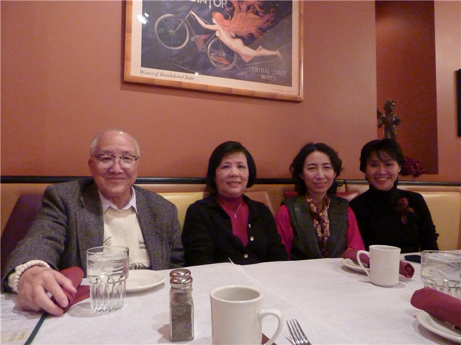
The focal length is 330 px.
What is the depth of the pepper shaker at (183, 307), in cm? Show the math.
Edges: (181, 274), (181, 341)
Real size ≈ 11.6 cm
Apparent size = 341 - 274 = 67 px
Distance = focal length × real size / apparent size = 330 × 11.6 / 67 = 57.1 cm
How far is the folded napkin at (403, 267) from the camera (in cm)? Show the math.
Edges: (345, 252), (414, 272)
Real size ≈ 21.2 cm
Apparent size = √((414 - 345)² + (272 - 252)²) = 72 px
Distance = focal length × real size / apparent size = 330 × 21.2 / 72 = 97.2 cm
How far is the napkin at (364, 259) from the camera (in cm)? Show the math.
Edges: (344, 253), (414, 272)
Real size ≈ 21.4 cm
Apparent size = √((414 - 344)² + (272 - 253)²) = 73 px
Distance = focal length × real size / apparent size = 330 × 21.4 / 73 = 96.7 cm
